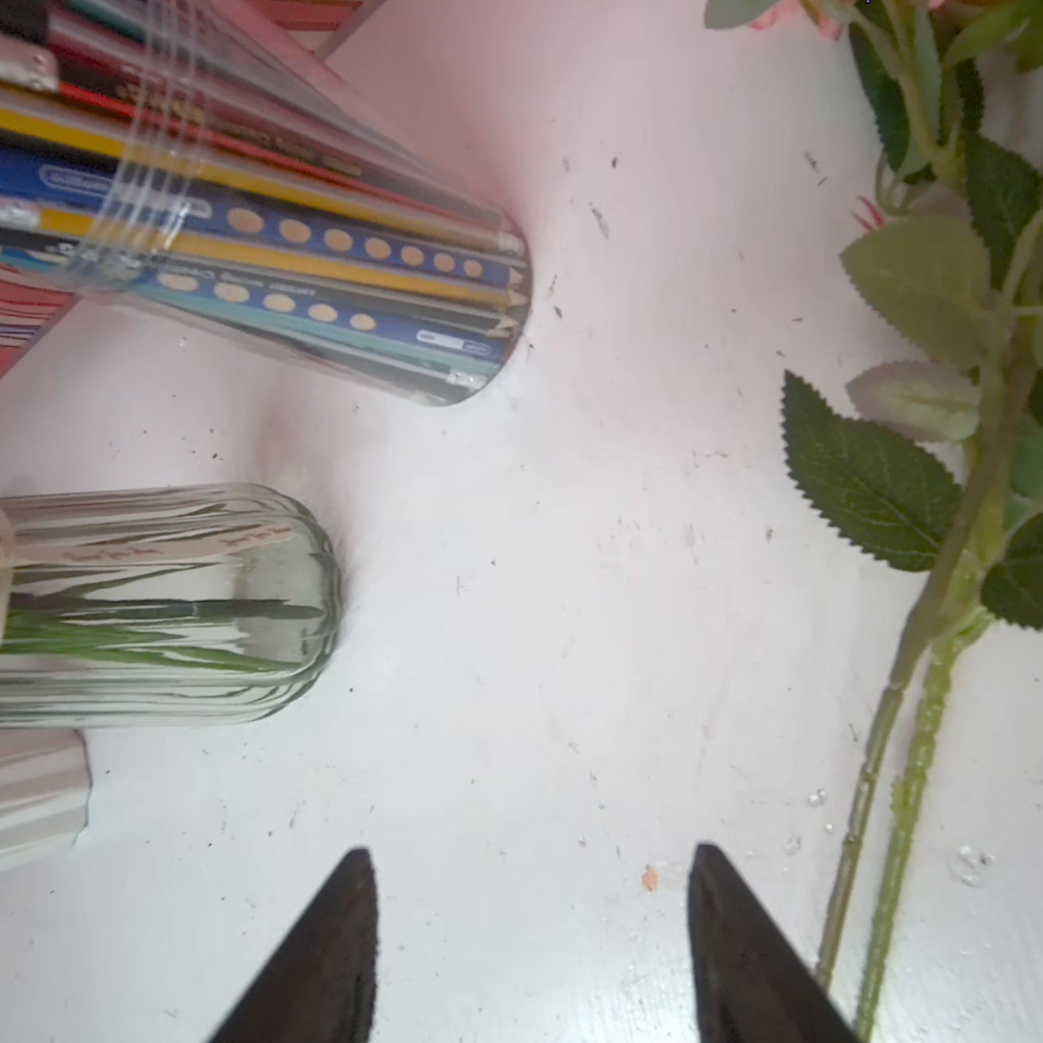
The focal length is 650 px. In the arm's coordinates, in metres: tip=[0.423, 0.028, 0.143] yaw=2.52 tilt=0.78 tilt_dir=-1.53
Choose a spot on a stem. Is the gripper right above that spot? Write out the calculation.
Stem: pixel (963, 636)
Spot straight below the gripper: (752, 731)
Offset right in the image ≈ 0.057 m
Offset up in the image ≈ 0.030 m
Image right, in the arm's axes = (cos(yaw), sin(yaw)) = (cos(2.52), sin(2.52)) = (-0.813, 0.582)
Image up, in the arm's axes = (-sin(yaw), cos(yaw)) = (-0.582, -0.813)
Move = offset right × image right + offset up × image up = 0.057 × (-0.813, 0.582) + 0.030 × (-0.582, -0.813) = (-0.064, 0.009) m
Target = tip + move = (0.423, 0.028) + (-0.064, 0.009) = (0.359, 0.037) m
Length of the move = √((-0.064)² + 0.009²) = 0.065 m
Lined up (within 0.02 m)? 0.065 ≥ 0.02, so no
